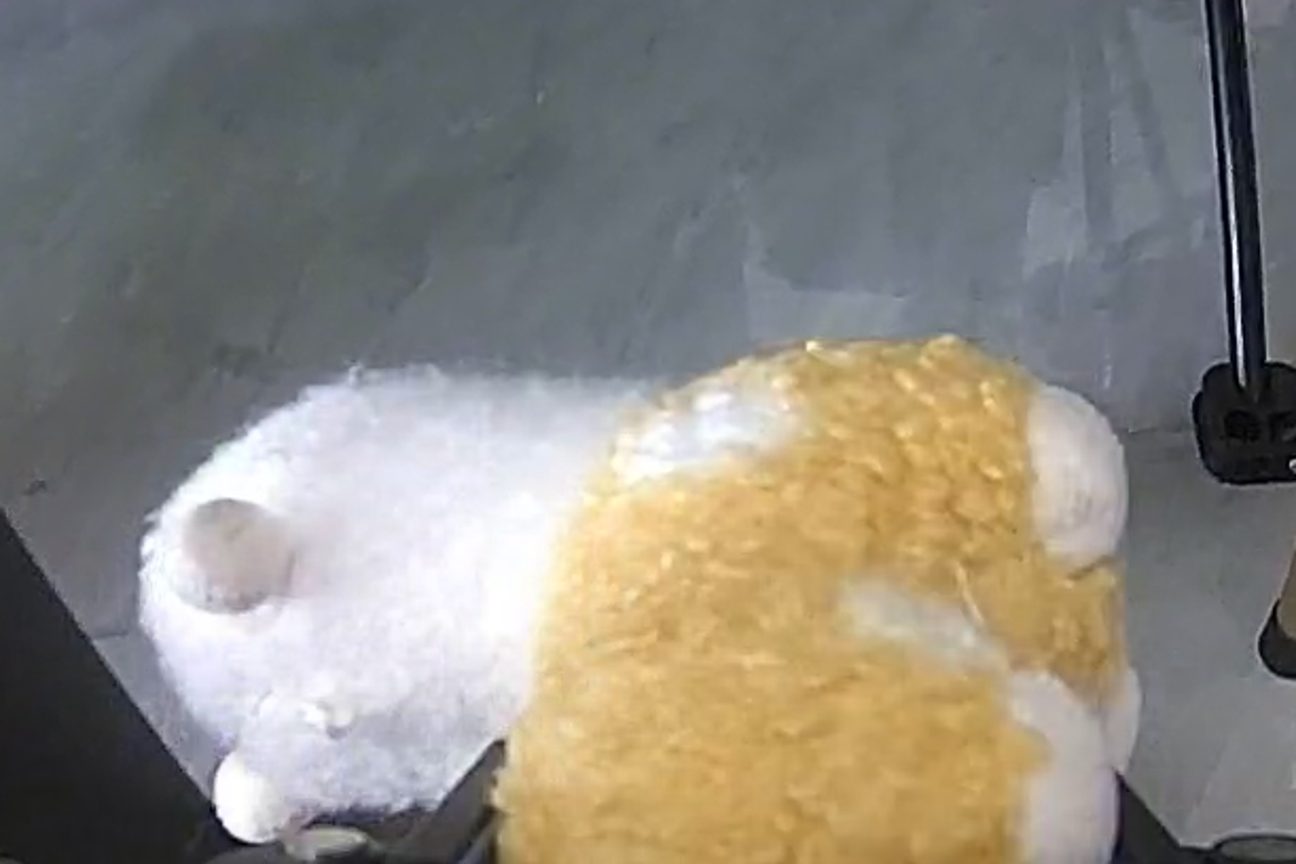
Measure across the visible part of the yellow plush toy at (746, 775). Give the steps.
Real span ≈ 4.5 cm
Endpoints: (507, 755), (1115, 807)
Apparent span = √((1115 − 507)² + (807 − 755)²) = 610 px
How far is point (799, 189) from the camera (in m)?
0.654
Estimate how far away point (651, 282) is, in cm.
62.5
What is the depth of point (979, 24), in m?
0.715
